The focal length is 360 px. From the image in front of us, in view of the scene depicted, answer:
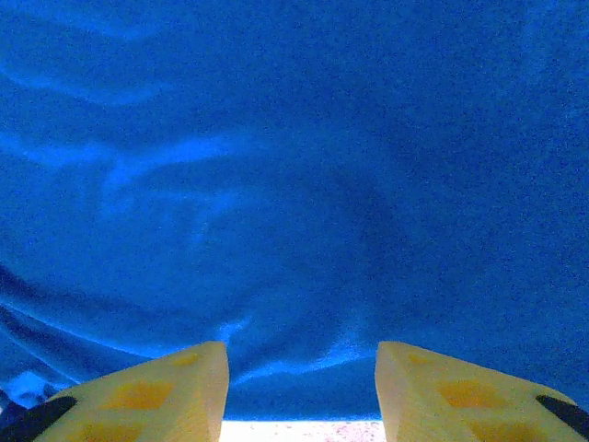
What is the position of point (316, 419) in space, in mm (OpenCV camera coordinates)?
(11, 109, 200)

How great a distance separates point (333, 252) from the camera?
0.16 metres

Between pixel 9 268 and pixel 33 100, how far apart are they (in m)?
0.14

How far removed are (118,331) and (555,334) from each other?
0.25m

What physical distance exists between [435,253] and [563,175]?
0.05 meters

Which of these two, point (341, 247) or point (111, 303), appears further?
point (111, 303)

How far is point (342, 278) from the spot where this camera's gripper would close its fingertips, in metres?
0.07

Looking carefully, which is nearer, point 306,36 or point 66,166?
point 306,36

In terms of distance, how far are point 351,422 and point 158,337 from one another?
0.13m

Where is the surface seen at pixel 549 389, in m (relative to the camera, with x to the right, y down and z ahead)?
(0.046, 0.030, 0.065)

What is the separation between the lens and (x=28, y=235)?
0.26m

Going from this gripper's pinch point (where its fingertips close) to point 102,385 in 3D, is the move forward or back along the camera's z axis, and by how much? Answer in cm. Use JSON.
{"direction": "back", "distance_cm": 2.5}

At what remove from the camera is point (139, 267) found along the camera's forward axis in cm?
22.1

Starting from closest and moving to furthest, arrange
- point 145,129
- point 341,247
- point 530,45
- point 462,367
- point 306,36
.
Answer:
point 462,367
point 530,45
point 306,36
point 341,247
point 145,129

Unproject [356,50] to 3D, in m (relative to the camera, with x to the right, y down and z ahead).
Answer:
(0.022, -0.062, 0.128)

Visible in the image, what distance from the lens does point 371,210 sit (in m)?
0.14

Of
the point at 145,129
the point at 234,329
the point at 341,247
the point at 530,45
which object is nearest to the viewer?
the point at 530,45

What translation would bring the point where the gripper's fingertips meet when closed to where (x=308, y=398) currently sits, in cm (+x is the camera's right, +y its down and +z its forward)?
(0.6, 6.1, 10.4)

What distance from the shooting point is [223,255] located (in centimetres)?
18.6

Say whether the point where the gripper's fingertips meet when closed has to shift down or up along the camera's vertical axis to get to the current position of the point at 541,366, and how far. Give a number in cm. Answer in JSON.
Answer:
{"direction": "down", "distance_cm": 2.0}

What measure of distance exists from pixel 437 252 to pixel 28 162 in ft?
0.81

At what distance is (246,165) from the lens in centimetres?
16.1

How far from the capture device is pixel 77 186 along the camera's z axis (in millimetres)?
215

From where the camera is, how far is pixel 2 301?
27.8cm

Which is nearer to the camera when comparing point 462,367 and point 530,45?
point 462,367

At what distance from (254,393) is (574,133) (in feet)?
0.66

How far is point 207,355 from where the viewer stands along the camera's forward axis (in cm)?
8.0
